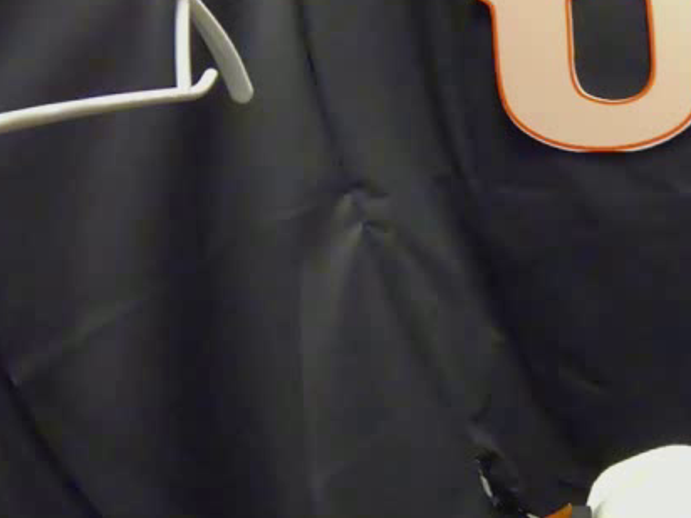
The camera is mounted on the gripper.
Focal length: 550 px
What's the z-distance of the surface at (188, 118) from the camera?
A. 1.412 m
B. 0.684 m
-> B
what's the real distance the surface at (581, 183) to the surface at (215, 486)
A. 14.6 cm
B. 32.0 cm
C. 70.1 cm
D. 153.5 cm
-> C
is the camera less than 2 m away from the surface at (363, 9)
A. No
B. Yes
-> B
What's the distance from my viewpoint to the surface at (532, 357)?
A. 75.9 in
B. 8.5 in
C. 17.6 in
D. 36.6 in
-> D
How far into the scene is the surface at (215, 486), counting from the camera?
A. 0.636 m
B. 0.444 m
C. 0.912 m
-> A
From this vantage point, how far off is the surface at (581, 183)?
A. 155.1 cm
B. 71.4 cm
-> B
